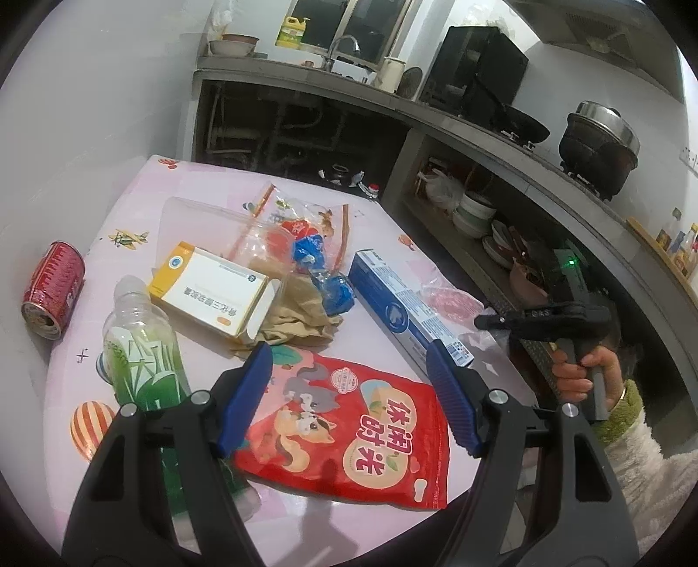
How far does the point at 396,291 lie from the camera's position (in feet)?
1.04

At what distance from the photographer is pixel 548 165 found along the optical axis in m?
0.51

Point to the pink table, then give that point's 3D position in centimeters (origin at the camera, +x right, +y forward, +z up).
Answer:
(175, 183), at (-34.6, 42.1, 18.5)

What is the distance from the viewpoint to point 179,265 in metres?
0.23

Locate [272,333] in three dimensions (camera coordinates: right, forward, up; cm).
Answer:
(-7.5, 24.5, -5.3)

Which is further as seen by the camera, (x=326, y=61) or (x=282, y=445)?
(x=326, y=61)

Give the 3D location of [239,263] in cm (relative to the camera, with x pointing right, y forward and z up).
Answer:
(-11.5, 25.9, 1.5)

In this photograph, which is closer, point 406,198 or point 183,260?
point 183,260

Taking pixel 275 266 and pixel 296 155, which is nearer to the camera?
pixel 275 266

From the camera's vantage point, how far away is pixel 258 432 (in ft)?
0.55

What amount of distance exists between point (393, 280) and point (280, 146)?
134.8cm

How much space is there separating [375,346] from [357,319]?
0.143 feet

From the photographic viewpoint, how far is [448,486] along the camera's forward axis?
18.5cm

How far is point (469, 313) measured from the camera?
38.5 centimetres

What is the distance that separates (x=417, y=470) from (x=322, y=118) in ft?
5.05

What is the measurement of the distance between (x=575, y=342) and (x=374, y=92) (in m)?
1.22

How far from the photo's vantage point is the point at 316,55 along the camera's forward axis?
1.18 meters

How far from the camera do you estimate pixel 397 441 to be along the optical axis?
198 mm
